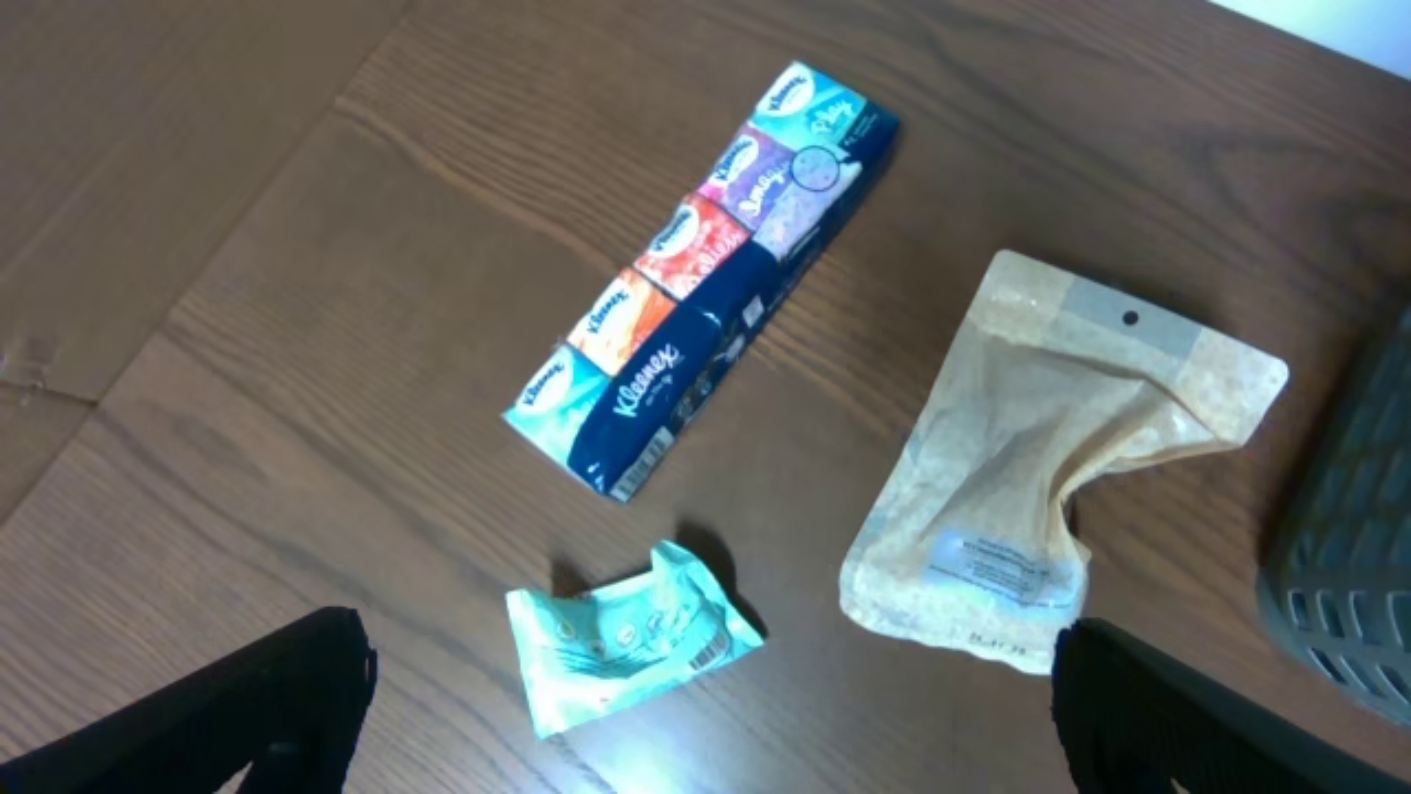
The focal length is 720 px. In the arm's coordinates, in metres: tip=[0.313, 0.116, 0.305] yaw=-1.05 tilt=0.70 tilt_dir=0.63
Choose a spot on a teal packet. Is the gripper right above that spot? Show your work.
Teal packet: pixel (633, 631)
Going straight down, the gripper lands at: (755, 595)
Error right in the image ≈ -0.063 m
Error up in the image ≈ -0.019 m
Image right, in the arm's axes = (cos(yaw), sin(yaw)) = (cos(-1.05), sin(-1.05)) = (0.498, -0.867)
Image up, in the arm's axes = (-sin(yaw), cos(yaw)) = (0.867, 0.498)
Move = error right · image right + error up · image up = -0.063 · (0.498, -0.867) + (-0.019) · (0.867, 0.498) = (-0.048, 0.045) m
Goal = tip + move = (0.313, 0.116) + (-0.048, 0.045) = (0.265, 0.161) m
Length of the move = √((-0.048)² + 0.045²) = 0.066 m
Lined up (within 0.02 m)? 0.066 ≥ 0.02, so no
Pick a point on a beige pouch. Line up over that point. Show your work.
Beige pouch: pixel (1059, 477)
Going straight down, the gripper lands at: (755, 595)
Error right in the image ≈ 0.152 m
Error up in the image ≈ 0.059 m
Image right, in the arm's axes = (cos(yaw), sin(yaw)) = (cos(-1.05), sin(-1.05)) = (0.498, -0.867)
Image up, in the arm's axes = (-sin(yaw), cos(yaw)) = (0.867, 0.498)
Move = error right · image right + error up · image up = 0.152 · (0.498, -0.867) + 0.059 · (0.867, 0.498) = (0.127, -0.102) m
Goal = tip + move = (0.313, 0.116) + (0.127, -0.102) = (0.440, 0.014) m
Length of the move = √(0.127² + (-0.102)²) = 0.163 m
Lined up already (within 0.02 m)? 0.163 ≥ 0.02, so no
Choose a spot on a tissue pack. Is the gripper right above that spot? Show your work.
Tissue pack: pixel (706, 279)
Going straight down, the gripper lands at: (755, 595)
Error right in the image ≈ -0.024 m
Error up in the image ≈ 0.164 m
Image right, in the arm's axes = (cos(yaw), sin(yaw)) = (cos(-1.05), sin(-1.05)) = (0.498, -0.867)
Image up, in the arm's axes = (-sin(yaw), cos(yaw)) = (0.867, 0.498)
Move = error right · image right + error up · image up = -0.024 · (0.498, -0.867) + 0.164 · (0.867, 0.498) = (0.130, 0.102) m
Goal = tip + move = (0.313, 0.116) + (0.130, 0.102) = (0.443, 0.218) m
Length of the move = √(0.130² + 0.102²) = 0.165 m
Lined up (within 0.02 m)? 0.165 ≥ 0.02, so no
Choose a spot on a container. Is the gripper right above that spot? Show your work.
Container: pixel (1348, 550)
Going straight down, the gripper lands at: (755, 595)
Error right in the image ≈ 0.258 m
Error up in the image ≈ 0.024 m
Image right, in the arm's axes = (cos(yaw), sin(yaw)) = (cos(-1.05), sin(-1.05)) = (0.498, -0.867)
Image up, in the arm's axes = (-sin(yaw), cos(yaw)) = (0.867, 0.498)
Move = error right · image right + error up · image up = 0.258 · (0.498, -0.867) + 0.024 · (0.867, 0.498) = (0.149, -0.212) m
Goal = tip + move = (0.313, 0.116) + (0.149, -0.212) = (0.462, -0.096) m
Length of the move = √(0.149² + (-0.212)²) = 0.259 m
Lined up (within 0.02 m)? 0.259 ≥ 0.02, so no
